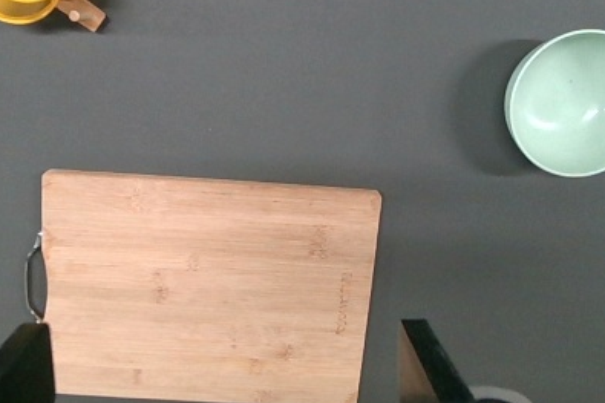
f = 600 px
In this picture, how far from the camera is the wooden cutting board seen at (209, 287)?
59.7 cm.
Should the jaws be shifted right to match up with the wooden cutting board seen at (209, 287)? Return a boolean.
False
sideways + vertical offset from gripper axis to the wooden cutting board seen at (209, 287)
4.7 cm left; 12.8 cm down.
